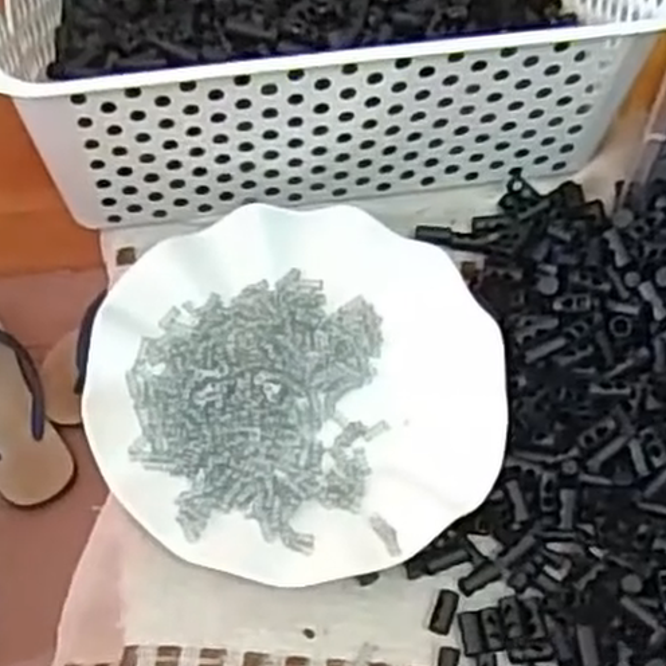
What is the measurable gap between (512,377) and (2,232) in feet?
2.26

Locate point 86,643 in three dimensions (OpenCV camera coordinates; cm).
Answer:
(-12.9, 16.3, 50.5)

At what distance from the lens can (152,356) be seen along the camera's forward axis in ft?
1.51

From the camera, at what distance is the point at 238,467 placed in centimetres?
43.9

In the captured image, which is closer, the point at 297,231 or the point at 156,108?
the point at 156,108

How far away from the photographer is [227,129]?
0.46m

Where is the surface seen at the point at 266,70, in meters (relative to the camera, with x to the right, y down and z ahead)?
(-0.028, -0.106, 0.428)

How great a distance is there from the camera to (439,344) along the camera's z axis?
47.0cm

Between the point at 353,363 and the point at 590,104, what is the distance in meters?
0.16

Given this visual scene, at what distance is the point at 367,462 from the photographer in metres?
0.45

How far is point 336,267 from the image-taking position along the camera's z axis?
0.49 metres

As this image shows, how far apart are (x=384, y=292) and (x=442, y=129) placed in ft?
0.26

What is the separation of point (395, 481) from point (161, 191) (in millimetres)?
178

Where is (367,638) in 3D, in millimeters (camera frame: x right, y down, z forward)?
(14, 129, 412)

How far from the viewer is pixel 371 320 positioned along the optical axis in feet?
1.58

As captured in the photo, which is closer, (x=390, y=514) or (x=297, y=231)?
(x=390, y=514)

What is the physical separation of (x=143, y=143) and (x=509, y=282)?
181 millimetres

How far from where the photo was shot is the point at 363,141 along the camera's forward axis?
47.5 centimetres

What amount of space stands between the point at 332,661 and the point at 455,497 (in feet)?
0.29

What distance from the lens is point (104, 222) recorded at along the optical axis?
1.636 feet
